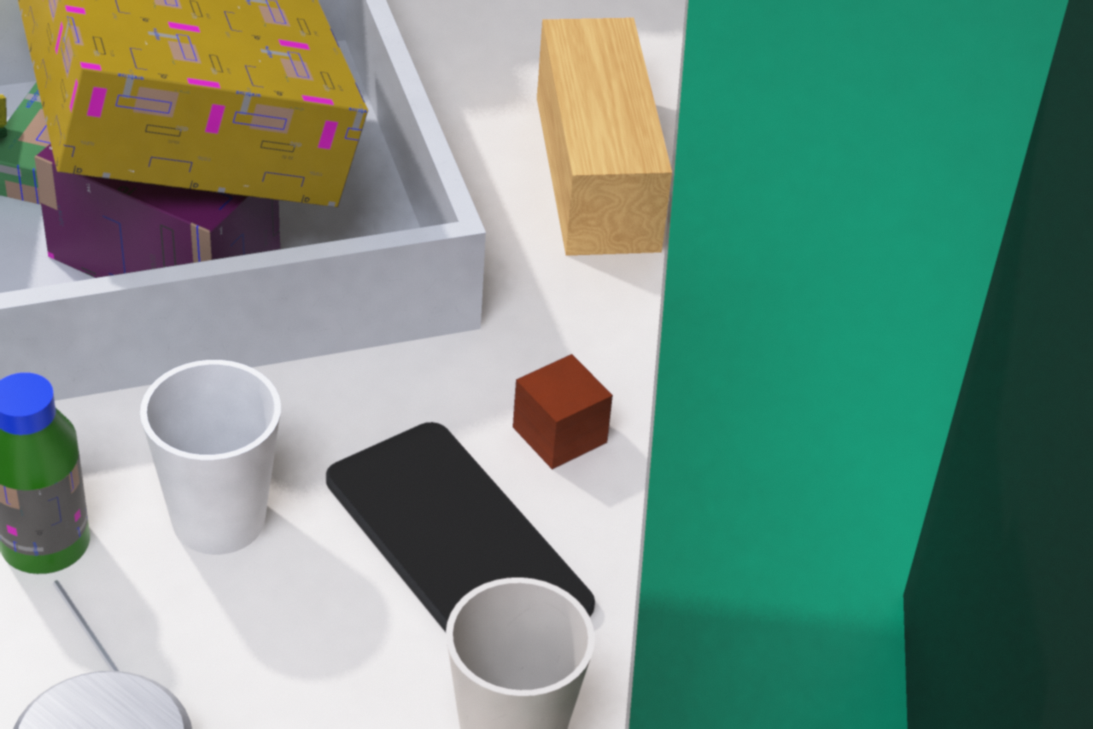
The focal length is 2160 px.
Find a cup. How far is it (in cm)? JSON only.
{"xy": [213, 424], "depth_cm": 113.3}
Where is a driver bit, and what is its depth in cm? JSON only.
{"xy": [85, 626], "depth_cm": 108.6}
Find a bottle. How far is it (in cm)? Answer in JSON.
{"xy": [39, 480], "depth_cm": 106.4}
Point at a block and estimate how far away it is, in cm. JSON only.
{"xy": [602, 137], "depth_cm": 129.5}
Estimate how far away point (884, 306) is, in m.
2.323
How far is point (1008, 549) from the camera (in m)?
1.563
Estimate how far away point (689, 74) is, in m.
2.597
